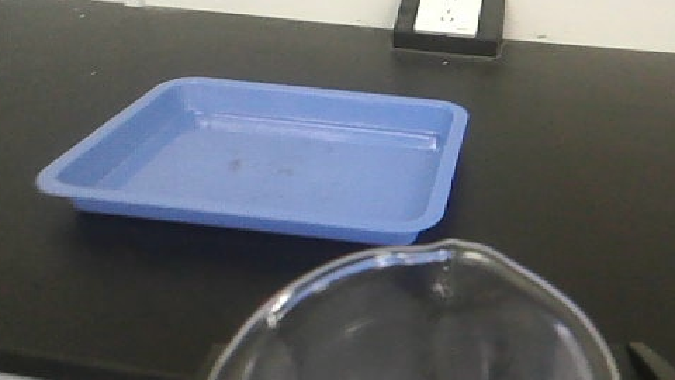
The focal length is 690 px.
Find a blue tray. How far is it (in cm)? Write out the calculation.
Pixel: (267, 156)
Opposite edges: (83, 139), (451, 176)
Size in the image = √((451 − 83)² + (176 − 139)²) = 370 px
Actual size ≈ 32.6 cm
Depth = focal length × actual size ÷ size in the image = 690 × 32.6 ÷ 370 = 60.8 cm
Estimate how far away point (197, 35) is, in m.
0.980
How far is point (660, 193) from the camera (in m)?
0.636
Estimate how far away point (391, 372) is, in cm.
11.9
